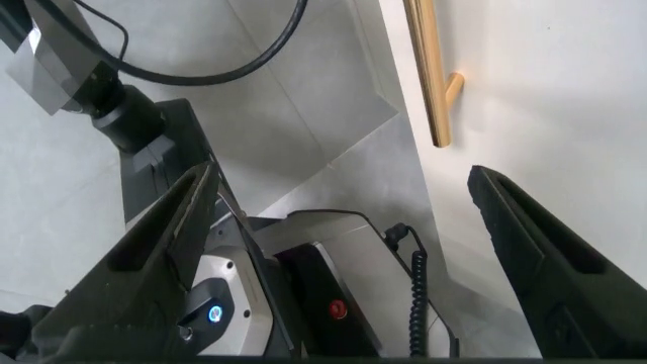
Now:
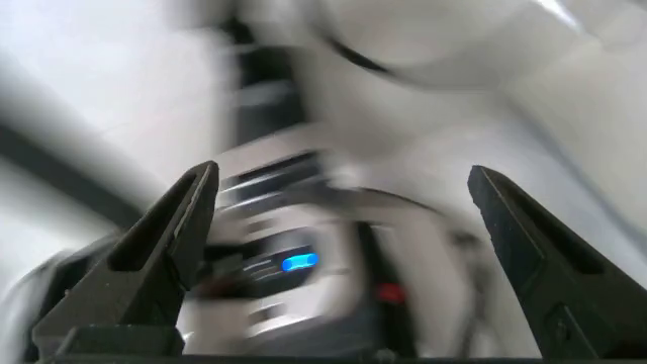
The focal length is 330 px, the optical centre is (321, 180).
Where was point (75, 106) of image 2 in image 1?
out of view
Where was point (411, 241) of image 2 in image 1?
[350, 249]
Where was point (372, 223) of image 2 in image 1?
[311, 244]
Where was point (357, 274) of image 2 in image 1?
[269, 308]
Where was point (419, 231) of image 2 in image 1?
[355, 237]
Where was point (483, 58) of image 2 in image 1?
[371, 59]
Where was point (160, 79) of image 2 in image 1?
[55, 168]
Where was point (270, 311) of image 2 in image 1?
out of view
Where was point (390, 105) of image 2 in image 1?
[303, 125]
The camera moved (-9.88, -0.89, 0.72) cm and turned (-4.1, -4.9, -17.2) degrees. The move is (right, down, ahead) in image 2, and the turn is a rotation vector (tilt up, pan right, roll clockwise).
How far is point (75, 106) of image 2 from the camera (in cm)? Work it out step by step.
Same point in image 1: out of view, so can't triangulate
Depth by eye ≈ 66.0 cm
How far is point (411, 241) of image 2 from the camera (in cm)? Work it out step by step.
Same point in image 1: (350, 249)
Lens distortion: small
With the camera's turn undone = (350, 249) rotated by (4.1, 4.9, 17.2) degrees = (360, 235)
Shift in x = 360 − 411 = -51 px
Pixels from centre = 360 − 321 = 39 px
Depth = (focal length × move right − pixels from centre × move ahead) ÷ shift = (330 × (-9.88) − 39 × 0.72) ÷ (-51) = (-3260.4 − 28.08) ÷ (-51) = -3288.48 ÷ (-51) = 64.5 cm
